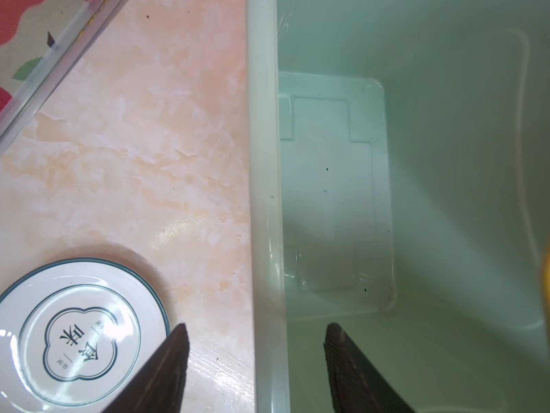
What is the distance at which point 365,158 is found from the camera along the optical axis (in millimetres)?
329

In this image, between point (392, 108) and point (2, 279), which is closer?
point (2, 279)

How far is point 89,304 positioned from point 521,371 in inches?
16.09

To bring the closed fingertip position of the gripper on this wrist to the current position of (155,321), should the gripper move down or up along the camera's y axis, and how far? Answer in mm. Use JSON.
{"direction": "down", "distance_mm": 70}

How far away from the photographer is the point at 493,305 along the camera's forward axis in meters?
0.248

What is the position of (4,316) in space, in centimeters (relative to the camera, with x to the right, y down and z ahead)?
(-27.3, 10.4, 21.4)

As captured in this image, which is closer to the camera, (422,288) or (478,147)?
(478,147)

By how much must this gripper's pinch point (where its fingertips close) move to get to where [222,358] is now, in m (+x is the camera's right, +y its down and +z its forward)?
(-0.056, 0.123, 0.184)

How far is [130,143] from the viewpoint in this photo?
26.2 centimetres

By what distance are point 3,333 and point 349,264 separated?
15.42 inches

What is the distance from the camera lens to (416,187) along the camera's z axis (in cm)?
31.5

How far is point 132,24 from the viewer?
0.268m

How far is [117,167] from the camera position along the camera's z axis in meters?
0.257

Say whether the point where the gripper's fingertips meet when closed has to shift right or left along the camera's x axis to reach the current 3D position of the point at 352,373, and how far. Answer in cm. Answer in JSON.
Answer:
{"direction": "right", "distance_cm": 3.1}

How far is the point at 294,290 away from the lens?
303mm

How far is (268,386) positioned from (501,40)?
1.074ft

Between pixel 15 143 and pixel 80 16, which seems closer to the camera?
pixel 15 143

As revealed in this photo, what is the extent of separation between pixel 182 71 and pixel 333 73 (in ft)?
0.656

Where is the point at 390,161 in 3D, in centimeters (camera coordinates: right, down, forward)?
(16.2, -6.0, 33.9)

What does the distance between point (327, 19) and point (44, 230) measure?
367 mm

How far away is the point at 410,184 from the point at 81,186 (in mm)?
408

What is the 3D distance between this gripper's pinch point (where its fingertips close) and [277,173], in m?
0.065

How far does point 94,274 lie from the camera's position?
236 mm

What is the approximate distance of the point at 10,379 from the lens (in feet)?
0.710

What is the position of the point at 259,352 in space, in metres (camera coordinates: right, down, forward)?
(-0.008, 0.061, 0.105)
